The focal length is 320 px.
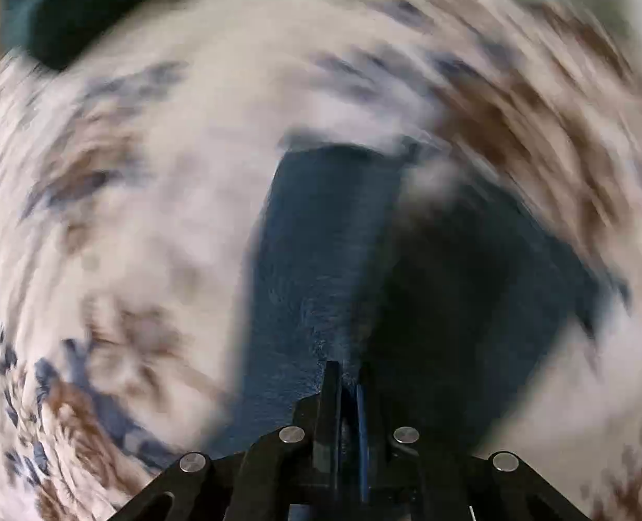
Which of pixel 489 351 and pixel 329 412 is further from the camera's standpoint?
pixel 489 351

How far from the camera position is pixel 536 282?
13.2cm

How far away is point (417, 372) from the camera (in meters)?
0.14

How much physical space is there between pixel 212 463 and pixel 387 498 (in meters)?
0.05

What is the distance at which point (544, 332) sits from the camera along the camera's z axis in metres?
0.12

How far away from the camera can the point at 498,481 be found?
5.2 cm

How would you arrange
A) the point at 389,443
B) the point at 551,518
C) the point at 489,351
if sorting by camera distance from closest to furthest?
the point at 551,518, the point at 389,443, the point at 489,351

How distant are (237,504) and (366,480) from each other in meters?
0.03

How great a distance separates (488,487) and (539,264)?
118 mm

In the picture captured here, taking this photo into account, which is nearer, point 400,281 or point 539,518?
point 539,518

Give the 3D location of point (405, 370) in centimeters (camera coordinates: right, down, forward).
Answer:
(3.8, 5.0, 13.5)

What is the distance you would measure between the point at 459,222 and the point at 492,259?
24 millimetres

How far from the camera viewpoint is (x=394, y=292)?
0.469 ft

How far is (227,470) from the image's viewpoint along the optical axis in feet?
0.22

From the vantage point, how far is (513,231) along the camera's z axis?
0.455 ft

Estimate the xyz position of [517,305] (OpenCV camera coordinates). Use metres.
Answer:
(0.094, 0.020, 0.132)

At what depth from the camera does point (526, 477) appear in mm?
51

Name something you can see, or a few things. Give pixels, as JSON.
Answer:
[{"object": "jeans", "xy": [309, 258]}]
